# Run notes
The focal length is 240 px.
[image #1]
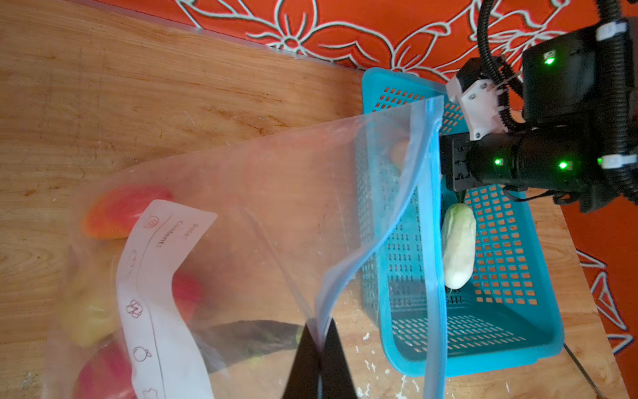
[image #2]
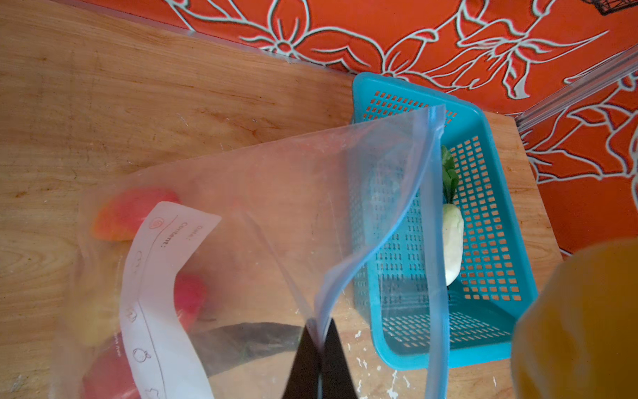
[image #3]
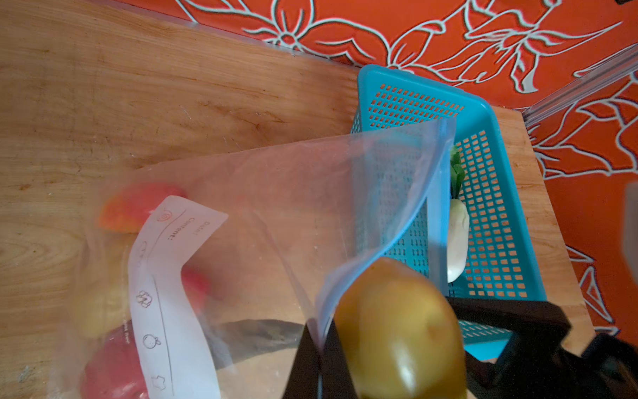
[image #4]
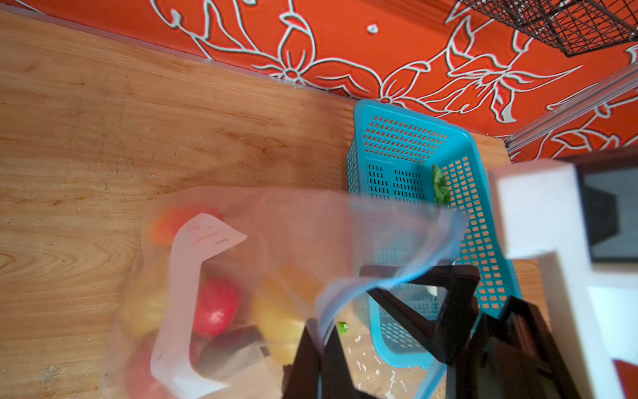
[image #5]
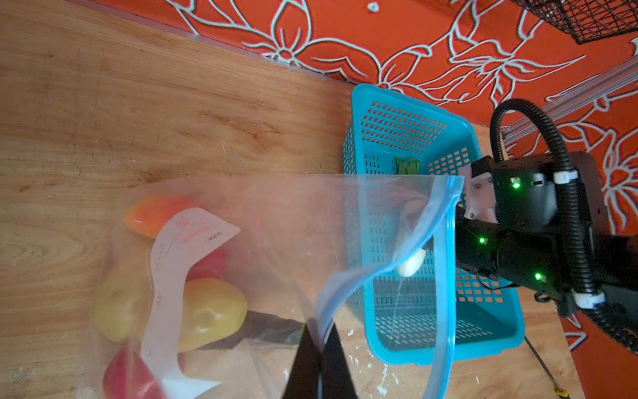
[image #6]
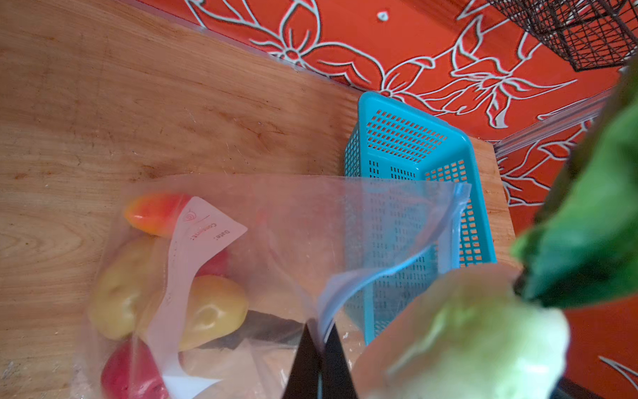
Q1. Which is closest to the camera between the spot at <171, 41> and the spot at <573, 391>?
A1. The spot at <573, 391>

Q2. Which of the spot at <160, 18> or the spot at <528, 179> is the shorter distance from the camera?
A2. The spot at <160, 18>

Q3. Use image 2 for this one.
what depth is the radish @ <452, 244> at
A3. 379 millimetres

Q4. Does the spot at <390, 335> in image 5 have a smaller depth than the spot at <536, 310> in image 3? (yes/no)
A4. No

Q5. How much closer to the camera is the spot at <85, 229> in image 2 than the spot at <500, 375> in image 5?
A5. 163 millimetres

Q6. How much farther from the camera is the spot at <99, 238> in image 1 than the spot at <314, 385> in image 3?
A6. 195 millimetres

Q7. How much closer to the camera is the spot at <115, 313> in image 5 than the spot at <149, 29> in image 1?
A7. 129 millimetres

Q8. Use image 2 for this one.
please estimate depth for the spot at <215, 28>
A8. 410 millimetres

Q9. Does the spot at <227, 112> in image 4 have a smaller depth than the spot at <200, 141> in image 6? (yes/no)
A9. No

